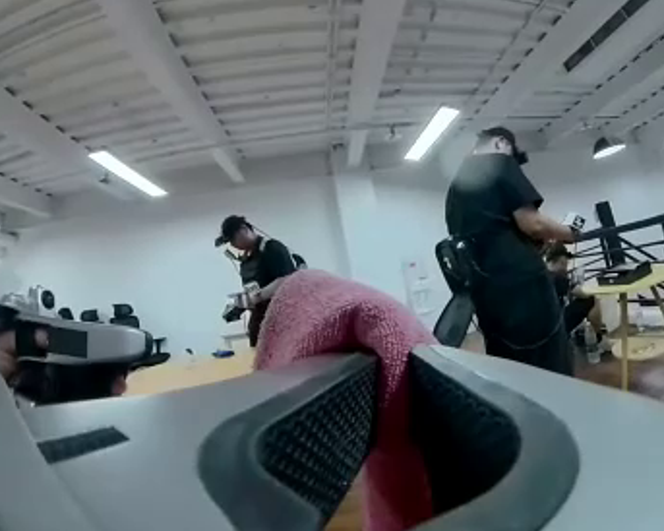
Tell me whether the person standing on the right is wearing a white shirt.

No, the person on the right is wearing a black shirt.

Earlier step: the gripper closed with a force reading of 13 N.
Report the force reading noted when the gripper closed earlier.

13 N

Could you estimate how far pixel (237, 119) is from the camera? A rough figure will do.

around 3.1 meters

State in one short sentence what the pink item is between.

The pink fabric is between the two jaws of the gripper.

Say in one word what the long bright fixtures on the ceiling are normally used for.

Lighting

